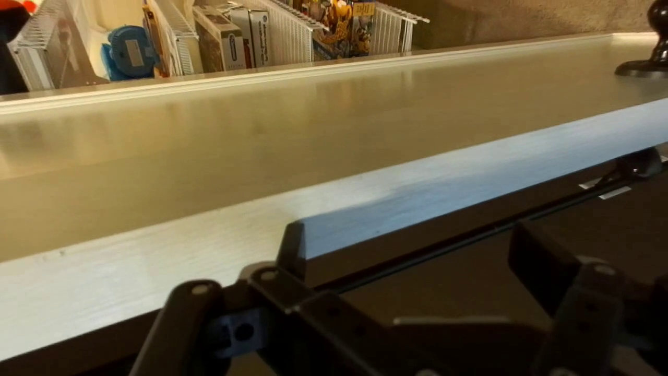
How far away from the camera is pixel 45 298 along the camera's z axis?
0.405ft

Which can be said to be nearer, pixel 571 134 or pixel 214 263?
pixel 214 263

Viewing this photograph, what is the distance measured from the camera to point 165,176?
0.175 meters

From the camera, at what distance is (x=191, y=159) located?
0.640ft

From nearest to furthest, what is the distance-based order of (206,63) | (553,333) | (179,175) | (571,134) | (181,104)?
(553,333), (179,175), (571,134), (181,104), (206,63)

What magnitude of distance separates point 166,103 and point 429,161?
0.447 meters

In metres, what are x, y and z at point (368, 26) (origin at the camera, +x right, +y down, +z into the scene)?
(0.100, -0.506, 1.188)

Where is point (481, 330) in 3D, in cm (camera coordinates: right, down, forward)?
(3.6, 3.4, 9.4)

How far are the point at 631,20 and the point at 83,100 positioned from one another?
4.787ft

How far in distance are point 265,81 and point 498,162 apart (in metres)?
0.493

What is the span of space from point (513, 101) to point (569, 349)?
23.2 centimetres

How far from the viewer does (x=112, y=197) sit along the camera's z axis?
0.512 feet

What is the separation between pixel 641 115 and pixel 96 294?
12.32 inches

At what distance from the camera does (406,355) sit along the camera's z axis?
7.5 cm

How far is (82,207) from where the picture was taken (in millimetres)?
149

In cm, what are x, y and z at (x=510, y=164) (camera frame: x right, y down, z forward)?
(9.4, -1.4, 20.6)

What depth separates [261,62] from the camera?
113.8 cm

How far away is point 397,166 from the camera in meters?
0.171

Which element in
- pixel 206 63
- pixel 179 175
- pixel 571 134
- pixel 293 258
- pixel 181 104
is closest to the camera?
pixel 293 258

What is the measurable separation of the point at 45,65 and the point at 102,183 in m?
0.731

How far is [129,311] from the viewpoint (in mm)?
138

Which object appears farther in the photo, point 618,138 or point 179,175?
point 618,138

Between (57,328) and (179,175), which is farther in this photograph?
(179,175)
